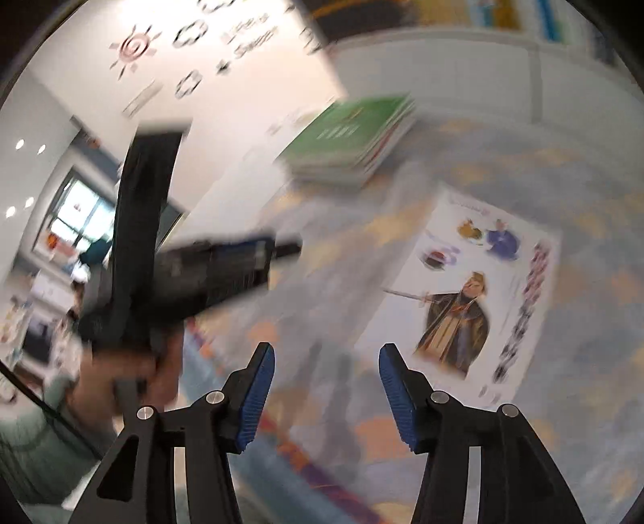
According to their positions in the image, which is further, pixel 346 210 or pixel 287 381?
pixel 346 210

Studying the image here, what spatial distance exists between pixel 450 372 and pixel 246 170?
0.609m

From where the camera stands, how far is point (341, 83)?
503 millimetres

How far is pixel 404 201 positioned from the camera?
29.8 cm

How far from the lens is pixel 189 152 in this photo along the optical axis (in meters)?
1.139

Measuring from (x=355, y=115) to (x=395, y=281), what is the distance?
0.316 m

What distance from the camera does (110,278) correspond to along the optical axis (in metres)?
0.117

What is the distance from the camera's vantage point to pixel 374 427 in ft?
0.648

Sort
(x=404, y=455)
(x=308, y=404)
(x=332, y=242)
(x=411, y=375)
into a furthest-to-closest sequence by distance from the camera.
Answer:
(x=332, y=242) > (x=308, y=404) > (x=404, y=455) > (x=411, y=375)

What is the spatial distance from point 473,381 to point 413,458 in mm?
87

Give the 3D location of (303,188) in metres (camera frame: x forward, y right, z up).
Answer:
(0.409, -0.038, 0.161)

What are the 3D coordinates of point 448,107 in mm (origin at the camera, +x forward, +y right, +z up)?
(366, 247, 350)

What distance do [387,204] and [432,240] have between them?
0.083 m

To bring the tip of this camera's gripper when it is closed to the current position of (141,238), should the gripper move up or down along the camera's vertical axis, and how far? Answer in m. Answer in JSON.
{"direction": "up", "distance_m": 0.063}

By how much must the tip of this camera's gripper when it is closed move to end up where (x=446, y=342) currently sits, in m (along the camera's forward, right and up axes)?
(0.075, 0.110, -0.019)

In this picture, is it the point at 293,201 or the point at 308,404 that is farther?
the point at 293,201

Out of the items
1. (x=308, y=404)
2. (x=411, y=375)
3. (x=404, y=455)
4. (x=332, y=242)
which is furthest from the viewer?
(x=332, y=242)

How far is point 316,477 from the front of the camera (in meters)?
0.193

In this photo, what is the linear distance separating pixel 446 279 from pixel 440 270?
0.012m

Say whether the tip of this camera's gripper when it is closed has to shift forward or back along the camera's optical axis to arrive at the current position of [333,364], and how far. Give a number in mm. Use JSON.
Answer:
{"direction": "forward", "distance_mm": 115}

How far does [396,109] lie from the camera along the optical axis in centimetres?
33.9

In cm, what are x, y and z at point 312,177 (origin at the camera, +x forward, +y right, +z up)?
(39.4, -2.1, 17.5)

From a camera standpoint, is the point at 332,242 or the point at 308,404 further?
the point at 332,242

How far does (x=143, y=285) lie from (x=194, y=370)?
26.2 cm

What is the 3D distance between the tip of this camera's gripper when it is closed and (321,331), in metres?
0.139

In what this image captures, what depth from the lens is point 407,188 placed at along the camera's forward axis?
11.97 inches

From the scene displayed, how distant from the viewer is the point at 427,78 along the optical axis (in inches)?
14.06
